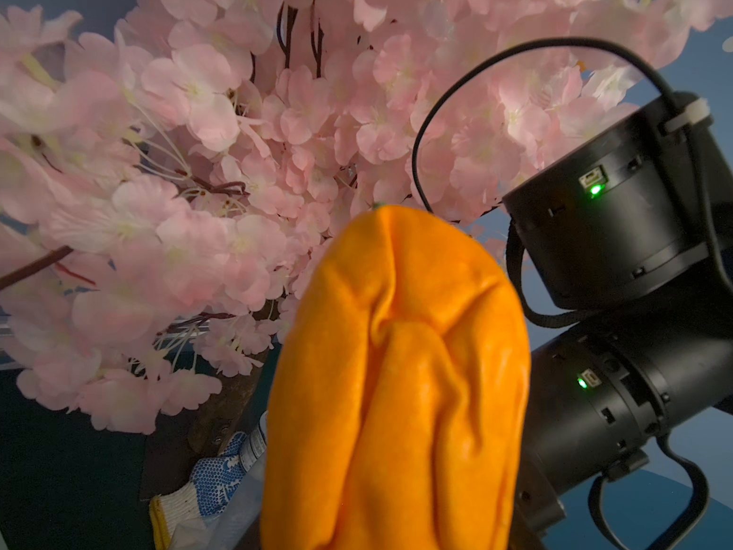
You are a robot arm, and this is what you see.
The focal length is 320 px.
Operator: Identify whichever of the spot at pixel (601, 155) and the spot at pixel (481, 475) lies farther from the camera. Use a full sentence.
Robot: Comparing how far the spot at pixel (601, 155) and the spot at pixel (481, 475) are from the camera, the farther is the spot at pixel (601, 155).
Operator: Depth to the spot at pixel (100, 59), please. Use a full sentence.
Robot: The z-distance from the camera to the spot at pixel (100, 59) is 13.8 centimeters.
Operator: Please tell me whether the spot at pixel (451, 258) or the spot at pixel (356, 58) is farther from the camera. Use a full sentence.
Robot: Measured from the camera, the farther of the spot at pixel (451, 258) and the spot at pixel (356, 58) is the spot at pixel (356, 58).
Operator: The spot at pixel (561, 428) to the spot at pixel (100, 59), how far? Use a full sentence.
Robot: The Euclidean distance from the spot at pixel (561, 428) to the spot at pixel (100, 59) measures 22.9 centimeters.
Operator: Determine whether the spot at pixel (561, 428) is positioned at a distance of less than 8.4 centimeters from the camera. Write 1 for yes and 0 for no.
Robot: 0
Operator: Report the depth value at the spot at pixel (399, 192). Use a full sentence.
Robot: The spot at pixel (399, 192) has a depth from the camera of 22.4 centimeters.
